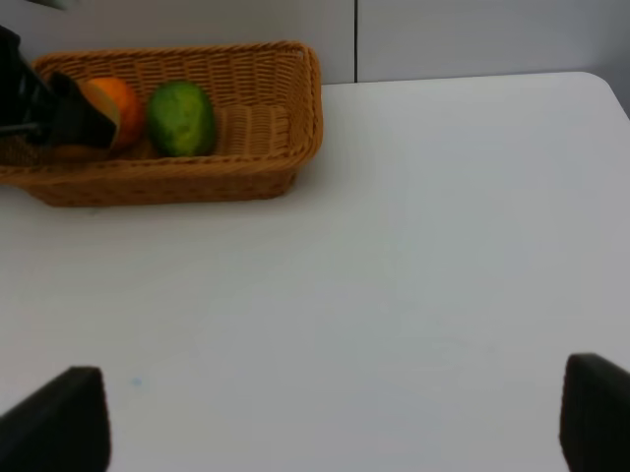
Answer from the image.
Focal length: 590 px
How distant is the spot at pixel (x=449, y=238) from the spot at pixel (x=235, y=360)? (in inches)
7.8 in.
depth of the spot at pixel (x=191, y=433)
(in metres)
0.384 m.
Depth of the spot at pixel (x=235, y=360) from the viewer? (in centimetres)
41.9 cm.
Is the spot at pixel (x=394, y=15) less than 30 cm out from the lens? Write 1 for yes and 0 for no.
0
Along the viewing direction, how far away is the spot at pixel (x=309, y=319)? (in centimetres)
43.9 cm.
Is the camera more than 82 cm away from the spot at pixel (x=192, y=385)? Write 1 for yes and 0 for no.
0
